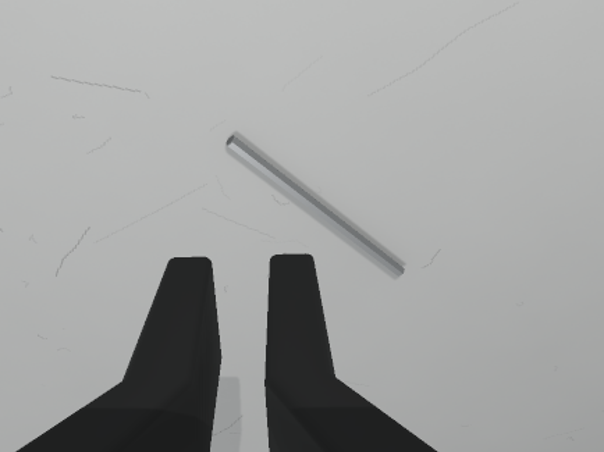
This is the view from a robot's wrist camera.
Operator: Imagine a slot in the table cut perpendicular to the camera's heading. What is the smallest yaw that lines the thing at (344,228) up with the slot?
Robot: 47 deg
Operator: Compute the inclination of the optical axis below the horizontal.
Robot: 45 deg
